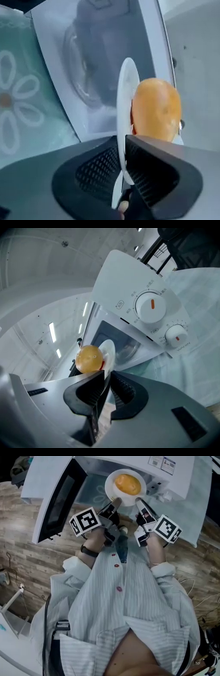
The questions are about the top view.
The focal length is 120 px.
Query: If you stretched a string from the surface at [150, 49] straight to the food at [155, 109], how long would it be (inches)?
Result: 4.4
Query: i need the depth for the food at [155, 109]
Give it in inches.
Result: 5.3
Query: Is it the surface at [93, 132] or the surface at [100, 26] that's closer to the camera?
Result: surface at [93, 132]
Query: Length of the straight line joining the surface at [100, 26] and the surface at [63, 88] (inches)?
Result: 12.1
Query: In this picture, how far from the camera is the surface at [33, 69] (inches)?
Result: 8.6
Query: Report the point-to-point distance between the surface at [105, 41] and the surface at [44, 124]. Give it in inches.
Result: 14.4
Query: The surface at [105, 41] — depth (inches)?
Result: 16.5
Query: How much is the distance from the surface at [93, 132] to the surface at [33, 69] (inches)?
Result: 7.8
